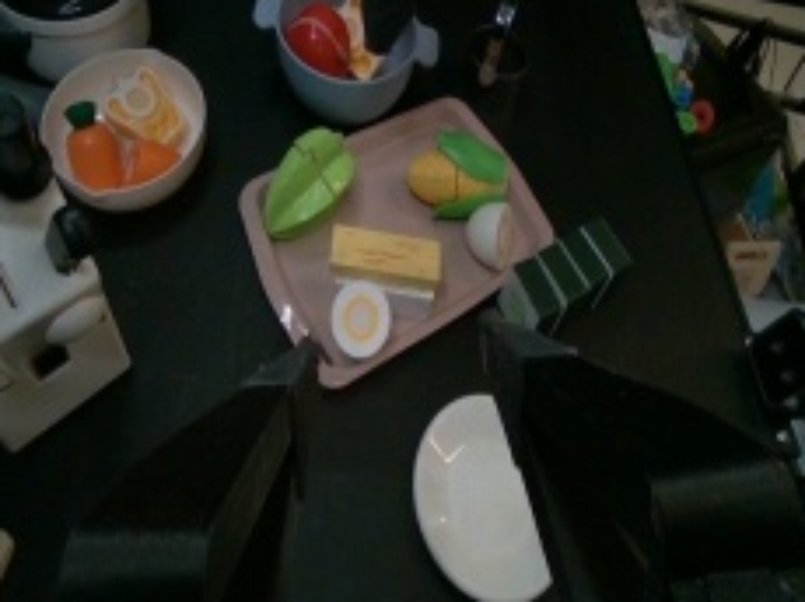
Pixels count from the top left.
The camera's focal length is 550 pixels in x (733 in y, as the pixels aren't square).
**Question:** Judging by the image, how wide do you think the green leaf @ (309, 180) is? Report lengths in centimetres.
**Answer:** 4.9 centimetres.

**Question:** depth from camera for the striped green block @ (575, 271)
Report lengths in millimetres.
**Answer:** 395 millimetres.

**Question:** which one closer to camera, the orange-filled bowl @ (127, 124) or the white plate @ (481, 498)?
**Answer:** The white plate.

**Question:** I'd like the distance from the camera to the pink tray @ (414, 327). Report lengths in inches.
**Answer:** 15.2 inches.

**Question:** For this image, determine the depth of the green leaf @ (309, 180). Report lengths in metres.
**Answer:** 0.407 metres.

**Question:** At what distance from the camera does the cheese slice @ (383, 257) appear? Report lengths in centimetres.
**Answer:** 37.9 centimetres.

